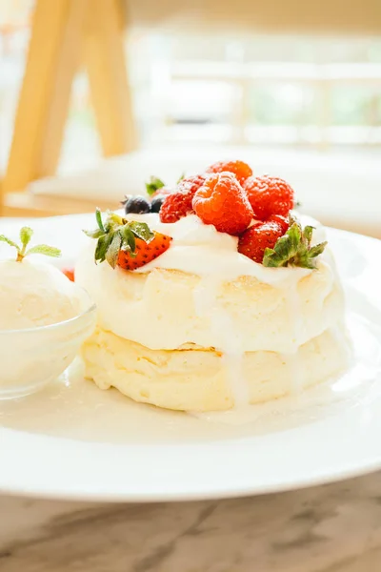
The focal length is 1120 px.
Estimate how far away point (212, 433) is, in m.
0.448
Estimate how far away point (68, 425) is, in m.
0.448
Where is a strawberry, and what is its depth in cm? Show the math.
Location: (127, 242)
Opposite edges: (85, 233), (167, 249)
Size in pixels = sqrt((167 - 85)**2 + (249 - 233)**2) = 84 px
Real size ~ 3.6 cm
Depth = focal length * real size / size in pixels = 1120 * 3.6 / 84 = 48.0 cm
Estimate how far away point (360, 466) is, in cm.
38.7
